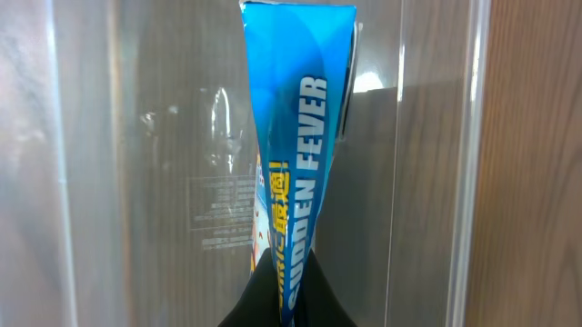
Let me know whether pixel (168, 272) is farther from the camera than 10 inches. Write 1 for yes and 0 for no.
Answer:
0
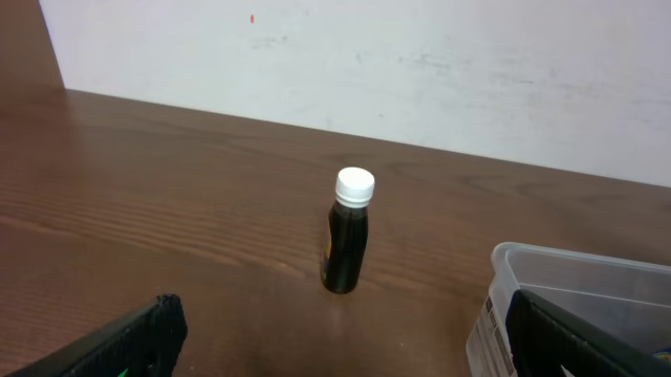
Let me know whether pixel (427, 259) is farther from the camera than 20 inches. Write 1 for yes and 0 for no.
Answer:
0
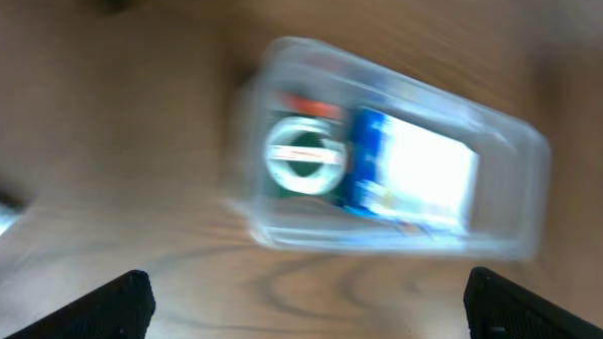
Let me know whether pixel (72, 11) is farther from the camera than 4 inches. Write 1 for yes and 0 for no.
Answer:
1
